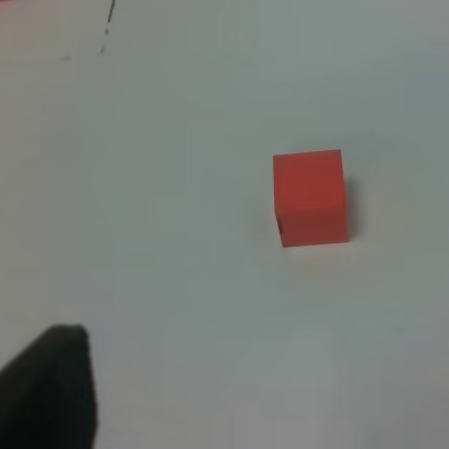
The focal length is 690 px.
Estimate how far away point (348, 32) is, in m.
0.500
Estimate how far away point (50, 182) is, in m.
0.445
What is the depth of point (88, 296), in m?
0.390
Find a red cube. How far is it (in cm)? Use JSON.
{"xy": [310, 197], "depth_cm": 36.7}
